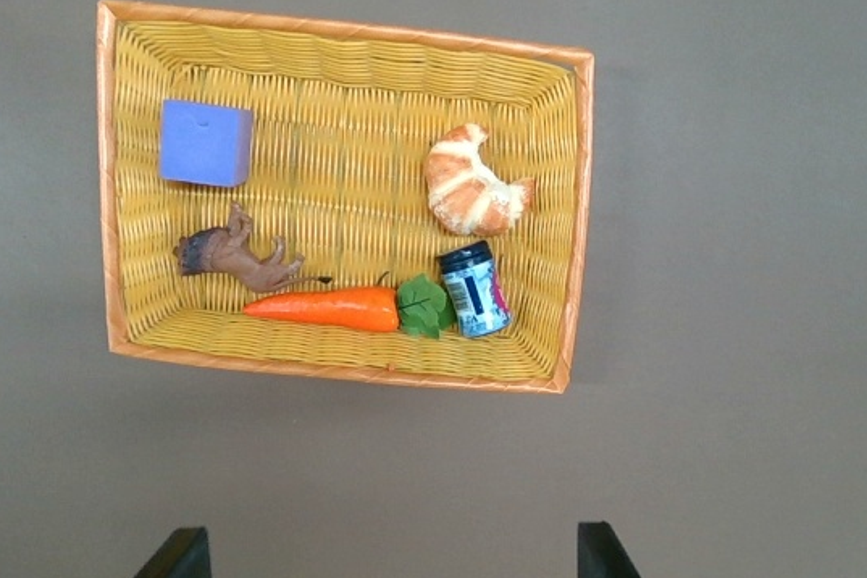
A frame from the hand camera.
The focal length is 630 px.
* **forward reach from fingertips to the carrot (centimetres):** 39.3
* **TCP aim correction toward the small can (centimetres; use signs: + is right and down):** (+4.1, -4.9)
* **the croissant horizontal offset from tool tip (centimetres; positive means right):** +4.1
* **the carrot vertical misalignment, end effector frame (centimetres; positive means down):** -1.3
